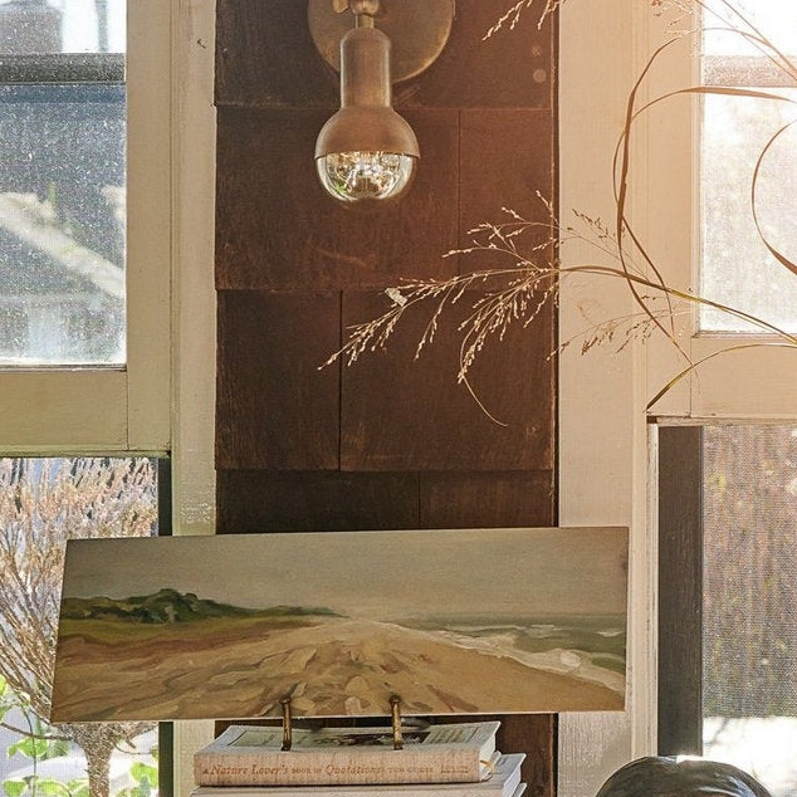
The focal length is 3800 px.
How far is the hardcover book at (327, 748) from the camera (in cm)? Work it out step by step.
Edges: (193, 756), (494, 752)
True span ≈ 20.7 cm
Apparent span = √((494 − 193)² + (756 − 752)²) = 301 px
Distance from the camera = focal length × true span / apparent span = 3800 × 20.7 / 301 = 261.3 cm
